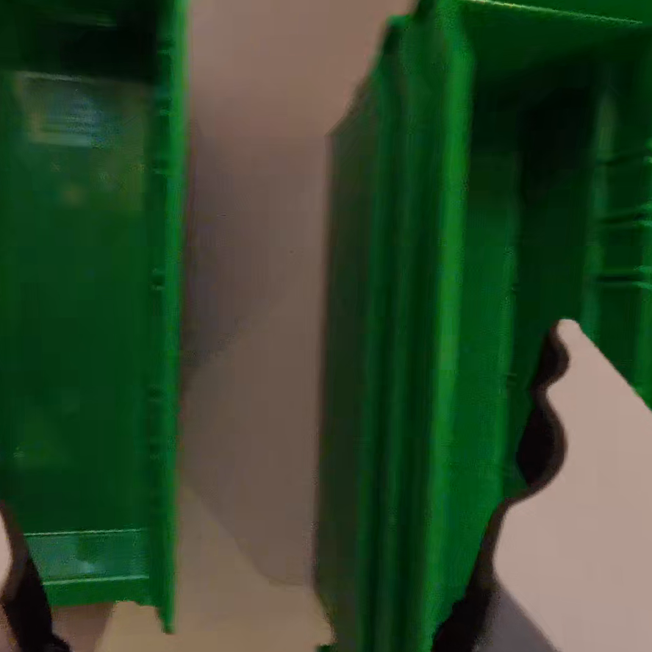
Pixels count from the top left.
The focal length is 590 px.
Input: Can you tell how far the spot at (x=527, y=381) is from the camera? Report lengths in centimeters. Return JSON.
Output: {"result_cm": 30.8}
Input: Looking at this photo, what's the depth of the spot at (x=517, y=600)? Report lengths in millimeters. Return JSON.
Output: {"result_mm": 69}
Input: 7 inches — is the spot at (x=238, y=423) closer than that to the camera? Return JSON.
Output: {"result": false}
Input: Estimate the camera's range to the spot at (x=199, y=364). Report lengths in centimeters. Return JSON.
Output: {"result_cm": 31.7}
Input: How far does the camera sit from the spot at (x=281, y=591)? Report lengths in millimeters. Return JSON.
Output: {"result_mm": 334}
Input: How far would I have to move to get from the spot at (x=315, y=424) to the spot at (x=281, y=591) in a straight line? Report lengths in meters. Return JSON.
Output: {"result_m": 0.099}
